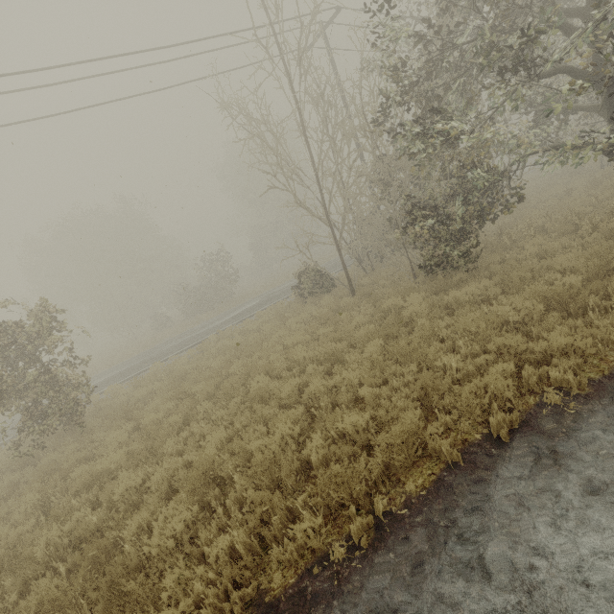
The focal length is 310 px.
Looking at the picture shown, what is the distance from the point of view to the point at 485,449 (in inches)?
165

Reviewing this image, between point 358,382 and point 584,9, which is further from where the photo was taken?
point 584,9

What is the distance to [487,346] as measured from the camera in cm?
553

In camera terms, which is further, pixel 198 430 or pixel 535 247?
pixel 535 247

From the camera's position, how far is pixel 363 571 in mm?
3412

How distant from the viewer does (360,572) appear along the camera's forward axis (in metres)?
3.41

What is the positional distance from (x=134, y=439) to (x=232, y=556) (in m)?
5.92

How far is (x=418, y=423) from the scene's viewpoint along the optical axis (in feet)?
15.6

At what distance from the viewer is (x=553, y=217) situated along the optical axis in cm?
1133

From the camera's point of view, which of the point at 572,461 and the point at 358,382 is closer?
the point at 572,461

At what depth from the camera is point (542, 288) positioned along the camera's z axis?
22.2ft

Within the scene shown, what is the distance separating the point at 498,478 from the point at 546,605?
126cm

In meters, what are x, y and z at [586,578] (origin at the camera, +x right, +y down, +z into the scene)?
(2.49, 2.42, 2.73)

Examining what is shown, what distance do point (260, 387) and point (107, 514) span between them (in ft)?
12.0

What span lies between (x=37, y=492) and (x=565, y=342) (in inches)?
446

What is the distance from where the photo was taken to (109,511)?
6.00 metres

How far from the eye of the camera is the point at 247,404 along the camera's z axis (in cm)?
780

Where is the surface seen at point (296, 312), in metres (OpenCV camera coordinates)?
(-0.46, 0.24, 14.06)

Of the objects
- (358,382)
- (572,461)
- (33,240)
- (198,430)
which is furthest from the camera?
(33,240)

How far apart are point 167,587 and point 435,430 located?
3.84 metres

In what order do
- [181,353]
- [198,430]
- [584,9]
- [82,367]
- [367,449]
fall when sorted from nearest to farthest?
1. [367,449]
2. [198,430]
3. [584,9]
4. [181,353]
5. [82,367]
